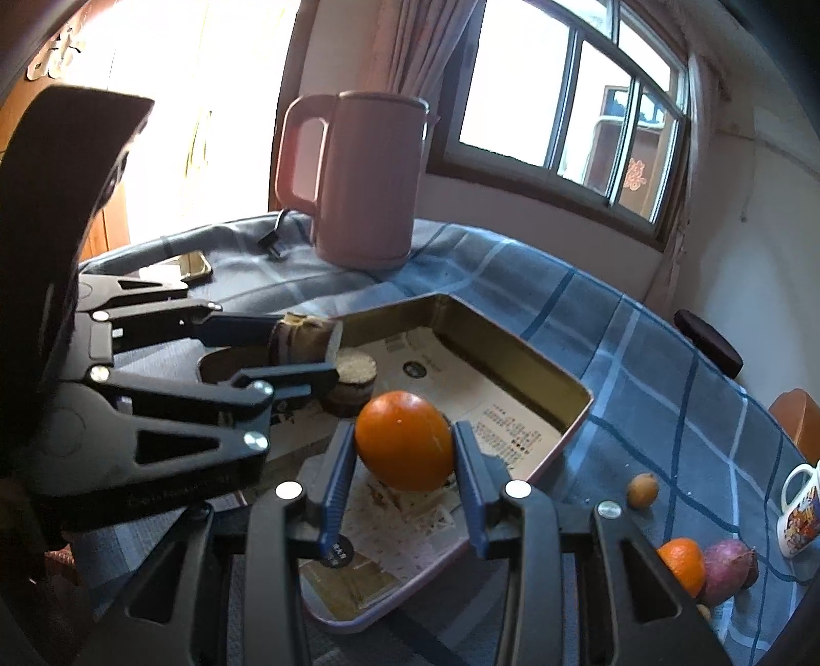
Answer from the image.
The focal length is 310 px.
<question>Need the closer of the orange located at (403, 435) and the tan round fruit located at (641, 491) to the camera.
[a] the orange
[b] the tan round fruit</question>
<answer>[a] the orange</answer>
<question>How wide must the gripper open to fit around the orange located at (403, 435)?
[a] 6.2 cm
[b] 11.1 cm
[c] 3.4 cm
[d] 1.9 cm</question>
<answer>[c] 3.4 cm</answer>
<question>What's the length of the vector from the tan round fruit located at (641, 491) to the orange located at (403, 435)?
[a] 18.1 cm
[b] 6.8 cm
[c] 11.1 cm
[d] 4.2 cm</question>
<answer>[a] 18.1 cm</answer>
